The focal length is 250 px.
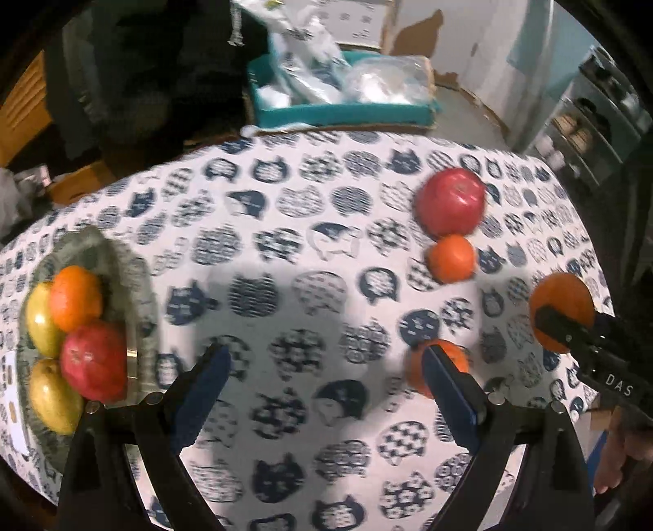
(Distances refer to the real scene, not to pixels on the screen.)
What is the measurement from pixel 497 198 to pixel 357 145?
0.669ft

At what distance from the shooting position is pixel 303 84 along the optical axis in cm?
34.8

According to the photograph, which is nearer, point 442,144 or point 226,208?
point 226,208

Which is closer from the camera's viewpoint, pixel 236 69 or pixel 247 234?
pixel 247 234

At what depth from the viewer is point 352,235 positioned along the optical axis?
22.2 centimetres

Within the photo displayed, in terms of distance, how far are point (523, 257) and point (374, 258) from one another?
0.212m

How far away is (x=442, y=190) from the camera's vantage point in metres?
0.197

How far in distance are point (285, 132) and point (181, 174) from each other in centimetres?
20.4

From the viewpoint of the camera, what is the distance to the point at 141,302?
0.172m

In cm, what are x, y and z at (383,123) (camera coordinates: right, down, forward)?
(10.6, -27.3, 38.4)

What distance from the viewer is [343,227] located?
223 mm

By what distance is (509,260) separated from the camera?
24.1 centimetres

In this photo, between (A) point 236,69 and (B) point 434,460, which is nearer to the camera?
(B) point 434,460

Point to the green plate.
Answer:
(122, 261)

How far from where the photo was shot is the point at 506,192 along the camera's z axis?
0.277m

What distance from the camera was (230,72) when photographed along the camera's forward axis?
34.3 centimetres

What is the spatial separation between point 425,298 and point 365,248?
0.071 m

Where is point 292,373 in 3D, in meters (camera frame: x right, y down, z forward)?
(-0.023, 0.069, 0.167)

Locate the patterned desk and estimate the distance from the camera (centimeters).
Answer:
(285, 228), 21.2 centimeters
